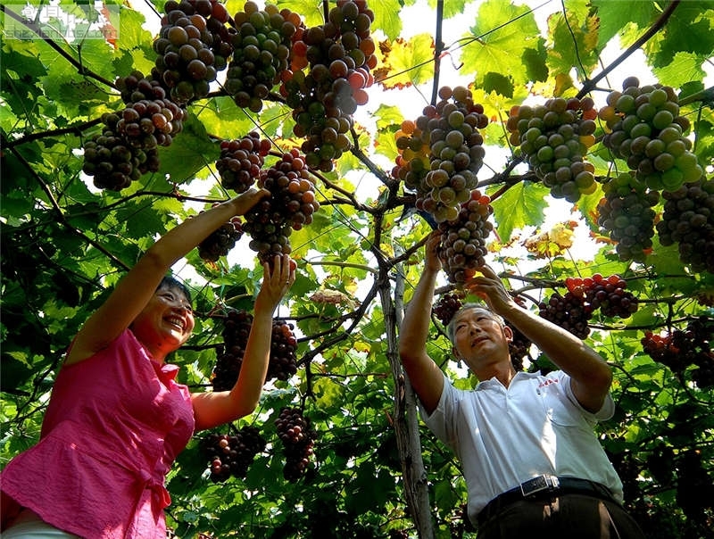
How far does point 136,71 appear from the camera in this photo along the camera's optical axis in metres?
1.71

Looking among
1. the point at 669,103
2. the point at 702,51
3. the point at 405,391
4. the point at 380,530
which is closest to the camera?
the point at 669,103

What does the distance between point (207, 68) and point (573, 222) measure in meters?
2.95

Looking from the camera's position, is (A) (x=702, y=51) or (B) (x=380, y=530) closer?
(A) (x=702, y=51)

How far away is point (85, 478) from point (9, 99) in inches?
75.3

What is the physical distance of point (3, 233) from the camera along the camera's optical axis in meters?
2.71

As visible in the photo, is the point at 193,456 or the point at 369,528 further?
the point at 369,528

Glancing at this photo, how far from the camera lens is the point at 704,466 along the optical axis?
4.98m

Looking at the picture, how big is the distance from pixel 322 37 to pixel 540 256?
107 inches

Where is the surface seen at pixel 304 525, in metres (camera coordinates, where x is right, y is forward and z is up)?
(-0.48, 5.02, -2.36)

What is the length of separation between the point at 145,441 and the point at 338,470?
348 cm

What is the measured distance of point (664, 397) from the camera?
4633 mm

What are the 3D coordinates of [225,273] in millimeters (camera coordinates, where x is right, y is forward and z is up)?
(-921, 3801, -28)

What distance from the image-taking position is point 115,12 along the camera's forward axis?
231cm

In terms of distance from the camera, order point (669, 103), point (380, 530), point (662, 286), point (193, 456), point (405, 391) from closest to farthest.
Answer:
point (669, 103), point (405, 391), point (662, 286), point (193, 456), point (380, 530)

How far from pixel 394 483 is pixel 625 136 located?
359cm

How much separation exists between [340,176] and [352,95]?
1.88 meters

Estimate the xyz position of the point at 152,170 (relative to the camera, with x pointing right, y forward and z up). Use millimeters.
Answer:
(-656, 1739, 316)

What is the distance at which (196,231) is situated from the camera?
1962mm

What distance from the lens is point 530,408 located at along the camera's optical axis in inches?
98.3

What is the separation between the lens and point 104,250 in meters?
2.79

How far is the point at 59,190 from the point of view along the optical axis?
2.99 metres

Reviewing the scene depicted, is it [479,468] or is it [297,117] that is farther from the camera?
[479,468]
